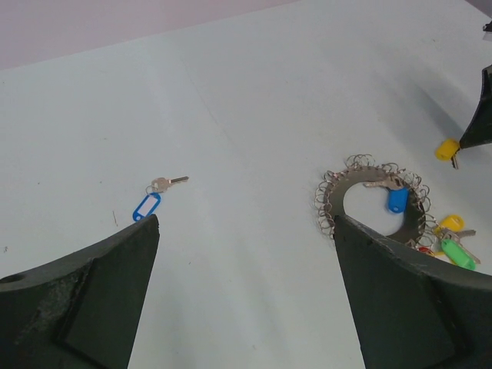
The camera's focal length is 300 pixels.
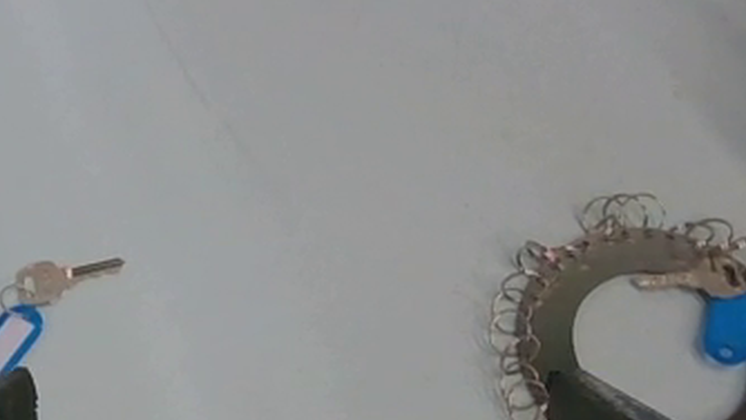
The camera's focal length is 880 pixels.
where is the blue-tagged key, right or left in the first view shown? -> right
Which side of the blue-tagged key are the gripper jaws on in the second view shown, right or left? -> left
